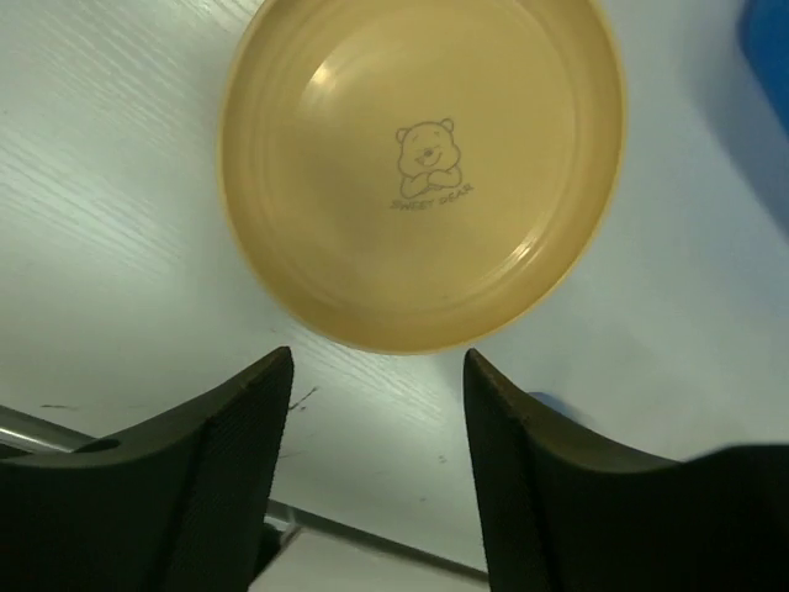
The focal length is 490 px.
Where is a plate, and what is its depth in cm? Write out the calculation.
Location: (421, 151)
Opposite edges: (220, 176), (617, 176)
Size in the image = 617 - 220 = 397 px
Physical size ~ 19.7 cm
Distance = focal length * physical size / size in the image = 490 * 19.7 / 397 = 24.3 cm
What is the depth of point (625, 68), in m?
0.254
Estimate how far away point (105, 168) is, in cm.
21.3
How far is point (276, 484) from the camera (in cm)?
32.0
